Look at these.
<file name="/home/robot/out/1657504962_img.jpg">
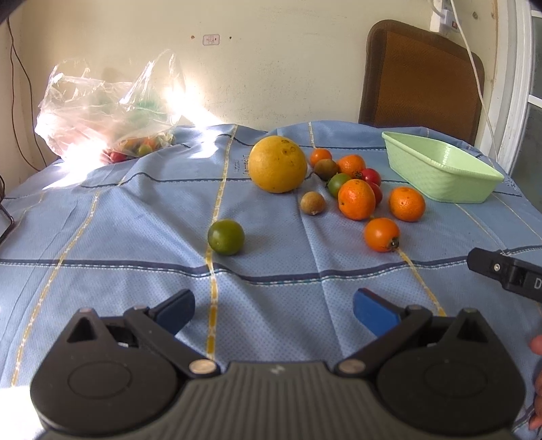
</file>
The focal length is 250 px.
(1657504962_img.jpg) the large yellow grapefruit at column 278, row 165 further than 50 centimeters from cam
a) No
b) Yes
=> a
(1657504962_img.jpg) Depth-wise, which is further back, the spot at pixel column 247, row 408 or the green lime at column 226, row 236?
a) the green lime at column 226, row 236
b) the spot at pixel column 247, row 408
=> a
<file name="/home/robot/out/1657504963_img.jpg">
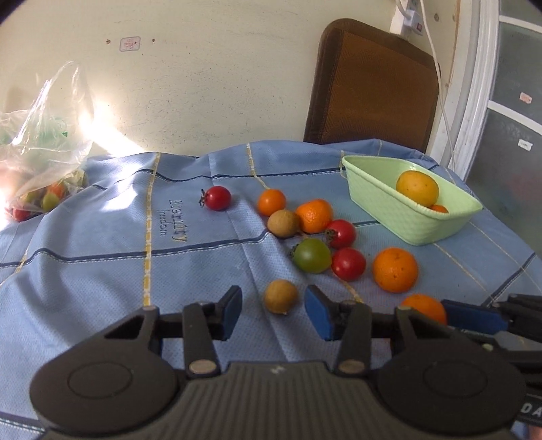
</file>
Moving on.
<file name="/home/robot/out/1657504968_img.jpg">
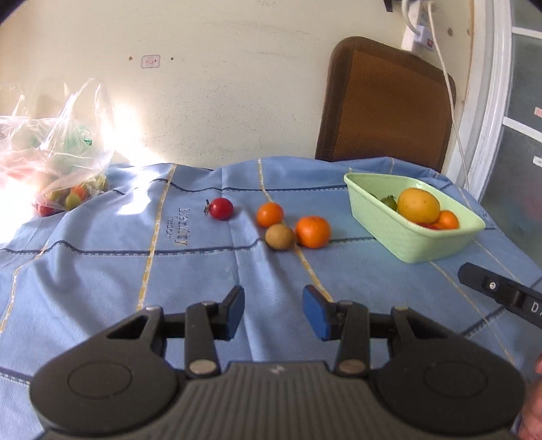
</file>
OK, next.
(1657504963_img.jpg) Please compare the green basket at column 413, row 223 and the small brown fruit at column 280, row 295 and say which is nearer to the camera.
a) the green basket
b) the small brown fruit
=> b
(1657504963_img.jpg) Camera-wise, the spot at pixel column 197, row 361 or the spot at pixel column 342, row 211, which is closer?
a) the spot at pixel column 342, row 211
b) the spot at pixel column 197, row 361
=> b
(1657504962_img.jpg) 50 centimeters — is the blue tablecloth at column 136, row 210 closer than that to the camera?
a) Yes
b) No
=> a
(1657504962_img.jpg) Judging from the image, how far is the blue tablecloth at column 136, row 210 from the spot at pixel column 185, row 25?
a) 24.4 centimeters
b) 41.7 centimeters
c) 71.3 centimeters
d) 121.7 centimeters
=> b
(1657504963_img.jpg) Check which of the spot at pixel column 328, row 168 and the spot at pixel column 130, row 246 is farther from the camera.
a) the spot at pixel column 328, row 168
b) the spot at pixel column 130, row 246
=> a
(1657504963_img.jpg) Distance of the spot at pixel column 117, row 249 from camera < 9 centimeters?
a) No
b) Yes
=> a
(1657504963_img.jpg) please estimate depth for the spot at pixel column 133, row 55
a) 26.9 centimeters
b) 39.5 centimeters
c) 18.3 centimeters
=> a
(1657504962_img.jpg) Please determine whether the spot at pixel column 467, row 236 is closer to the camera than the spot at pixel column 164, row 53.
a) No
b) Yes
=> b
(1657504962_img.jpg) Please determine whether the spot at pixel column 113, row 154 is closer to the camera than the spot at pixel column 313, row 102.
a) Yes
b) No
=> a
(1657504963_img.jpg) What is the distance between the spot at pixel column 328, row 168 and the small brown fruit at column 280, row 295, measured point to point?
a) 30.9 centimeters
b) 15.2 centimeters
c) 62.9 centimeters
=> a
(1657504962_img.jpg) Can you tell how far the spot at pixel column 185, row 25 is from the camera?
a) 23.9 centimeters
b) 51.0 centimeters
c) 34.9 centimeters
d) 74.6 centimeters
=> c
